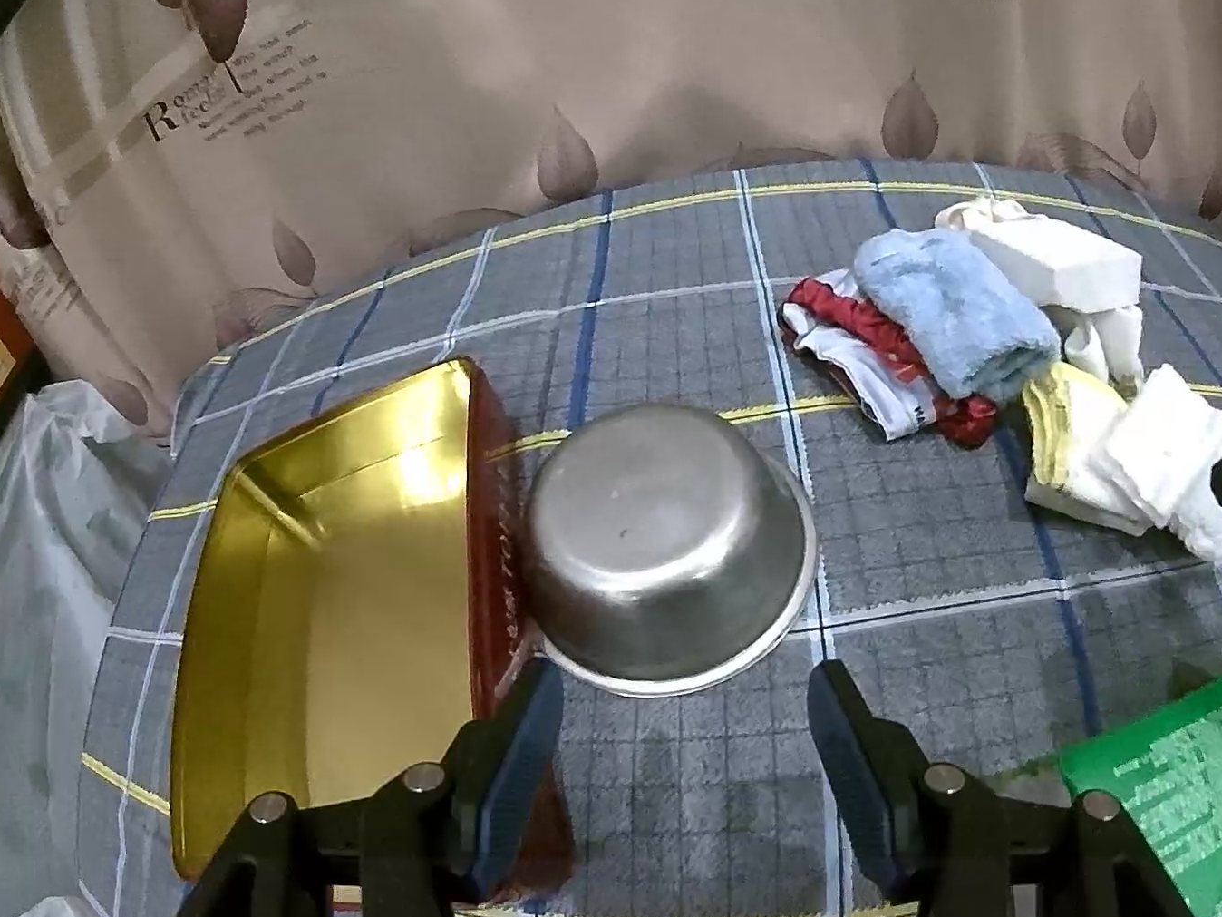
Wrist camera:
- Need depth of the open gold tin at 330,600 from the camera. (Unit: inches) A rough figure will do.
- Roughly 9 in.
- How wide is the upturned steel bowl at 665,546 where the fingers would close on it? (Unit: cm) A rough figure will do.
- Maybe 11 cm.
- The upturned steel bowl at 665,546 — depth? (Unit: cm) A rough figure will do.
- About 18 cm from the camera.
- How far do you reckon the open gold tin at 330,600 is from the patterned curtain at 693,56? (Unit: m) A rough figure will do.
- I get 0.42 m.
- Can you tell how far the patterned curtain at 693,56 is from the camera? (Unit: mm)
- Approximately 301 mm.
